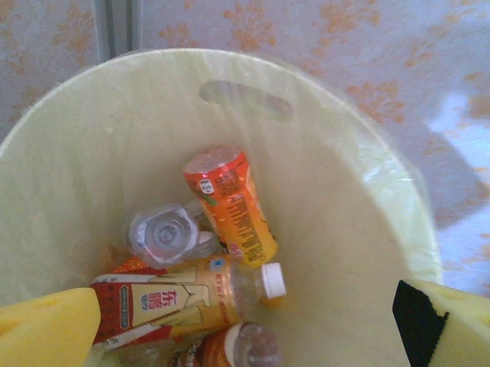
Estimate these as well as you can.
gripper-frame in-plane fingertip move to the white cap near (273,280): right by 3 centimetres, then down by 12 centimetres
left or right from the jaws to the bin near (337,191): right
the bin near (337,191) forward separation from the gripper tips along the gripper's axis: 18 centimetres
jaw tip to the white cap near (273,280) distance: 18 centimetres
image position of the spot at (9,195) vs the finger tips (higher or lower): higher
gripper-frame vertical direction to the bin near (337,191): down
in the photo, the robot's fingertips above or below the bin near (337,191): below
